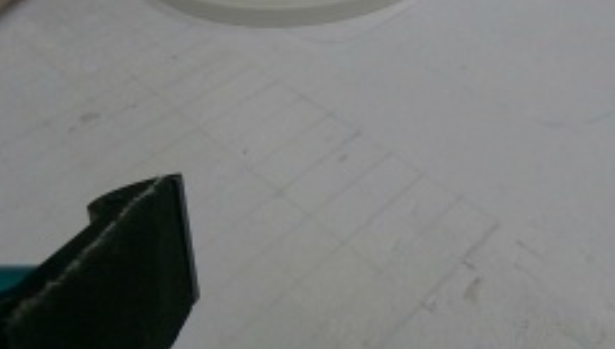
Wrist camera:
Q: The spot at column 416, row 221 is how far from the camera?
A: About 21.6 centimeters
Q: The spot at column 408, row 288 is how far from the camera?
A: About 19.6 centimeters
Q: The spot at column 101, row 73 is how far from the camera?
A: About 30.9 centimeters
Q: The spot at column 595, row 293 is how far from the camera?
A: About 18.4 centimeters
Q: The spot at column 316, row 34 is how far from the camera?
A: About 31.2 centimeters
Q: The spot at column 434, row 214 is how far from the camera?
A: About 21.8 centimeters
